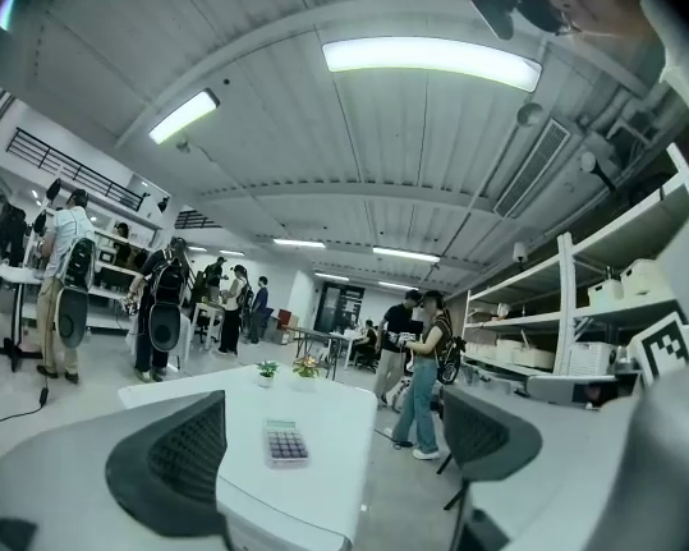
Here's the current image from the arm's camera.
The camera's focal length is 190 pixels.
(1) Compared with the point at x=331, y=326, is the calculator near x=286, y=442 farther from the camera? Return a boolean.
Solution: False
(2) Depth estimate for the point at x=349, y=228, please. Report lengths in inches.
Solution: 151.7 in.
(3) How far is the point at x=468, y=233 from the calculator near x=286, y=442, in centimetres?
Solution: 355.8 cm.
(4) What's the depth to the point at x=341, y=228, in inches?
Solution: 154.3 in.
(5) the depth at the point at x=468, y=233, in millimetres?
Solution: 2913 mm.
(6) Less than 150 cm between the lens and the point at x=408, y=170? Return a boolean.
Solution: False
